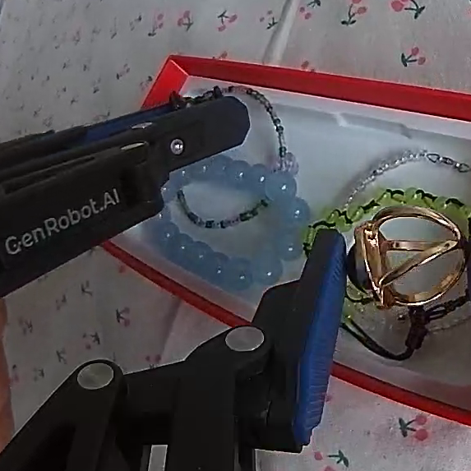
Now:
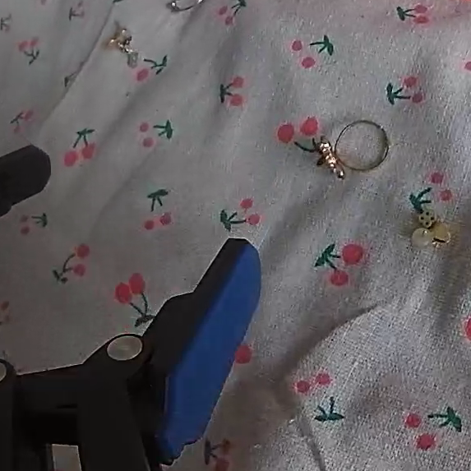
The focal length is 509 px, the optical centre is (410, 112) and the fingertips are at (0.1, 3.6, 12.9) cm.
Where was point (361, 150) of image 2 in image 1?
out of view
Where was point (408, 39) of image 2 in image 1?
[411, 457]
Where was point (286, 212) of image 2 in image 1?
out of view
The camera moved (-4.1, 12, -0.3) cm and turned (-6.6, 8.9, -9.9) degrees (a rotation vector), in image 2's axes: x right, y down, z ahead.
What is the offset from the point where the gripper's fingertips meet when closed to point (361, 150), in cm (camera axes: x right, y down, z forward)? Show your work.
In image 1: out of view, so can't triangulate
Depth by eye: about 14.8 cm
Right of the camera = (x - centre x) * depth / focal length = (361 - 410) * 14.8 / 509 = -1.4 cm
Down from the camera = (y - centre y) * depth / focal length = (150 - 112) * 14.8 / 509 = 1.1 cm
From the fingertips = (right, down, depth) - fingertips = (-1.4, 1.1, 14.8) - (0.1, 3.6, 12.9) = (-1.5, -2.5, 1.9) cm
Would closing now pinch that exact spot? no
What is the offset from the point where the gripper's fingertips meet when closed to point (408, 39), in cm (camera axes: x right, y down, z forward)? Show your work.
In image 1: (411, 457)
Lens distortion: too large to triangulate
Depth by eye: about 15.9 cm
Right of the camera = (x - centre x) * depth / focal length = (408 - 410) * 15.9 / 509 = -0.1 cm
Down from the camera = (y - centre y) * depth / focal length = (39 - 112) * 15.9 / 509 = -2.3 cm
From the fingertips = (right, down, depth) - fingertips = (-0.1, -2.3, 15.9) - (0.1, 3.6, 12.9) = (-0.2, -5.9, 3.0) cm
Would closing now pinch that exact spot? no
